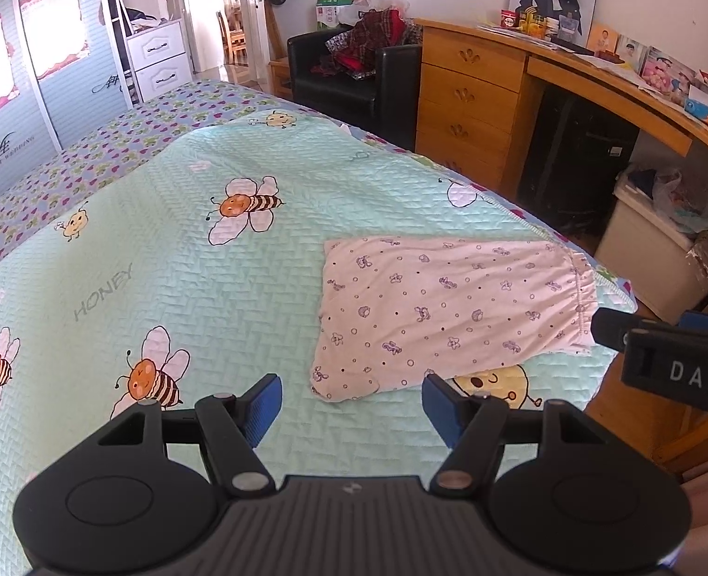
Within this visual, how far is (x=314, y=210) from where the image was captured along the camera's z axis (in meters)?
0.512

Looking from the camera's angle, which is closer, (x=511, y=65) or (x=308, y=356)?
(x=308, y=356)

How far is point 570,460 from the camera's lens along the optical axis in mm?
57

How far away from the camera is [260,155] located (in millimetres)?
647

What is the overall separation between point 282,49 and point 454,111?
179.0cm

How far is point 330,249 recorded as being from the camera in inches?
17.96

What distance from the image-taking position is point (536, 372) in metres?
0.328

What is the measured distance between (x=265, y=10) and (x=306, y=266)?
2366mm

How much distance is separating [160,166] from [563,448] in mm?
838

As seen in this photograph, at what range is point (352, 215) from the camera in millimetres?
499

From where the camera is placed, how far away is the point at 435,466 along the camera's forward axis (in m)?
0.275

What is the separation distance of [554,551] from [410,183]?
0.552 meters

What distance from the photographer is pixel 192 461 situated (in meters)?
0.271

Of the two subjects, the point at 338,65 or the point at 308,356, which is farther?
the point at 338,65

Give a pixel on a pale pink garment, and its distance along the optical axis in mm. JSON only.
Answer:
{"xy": [450, 312], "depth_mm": 370}

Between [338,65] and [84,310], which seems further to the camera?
[338,65]

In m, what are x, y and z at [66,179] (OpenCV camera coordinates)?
(-0.870, -0.337, 0.737)

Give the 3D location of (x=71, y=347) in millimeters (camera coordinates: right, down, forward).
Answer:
(-401, 82, 364)
